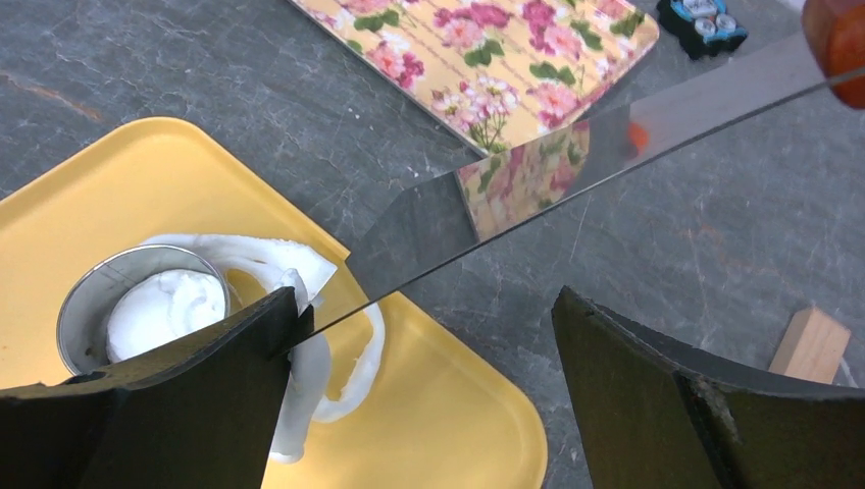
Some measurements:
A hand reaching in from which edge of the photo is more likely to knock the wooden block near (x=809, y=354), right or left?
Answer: right
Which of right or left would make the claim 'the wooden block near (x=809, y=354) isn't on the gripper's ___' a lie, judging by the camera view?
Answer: right
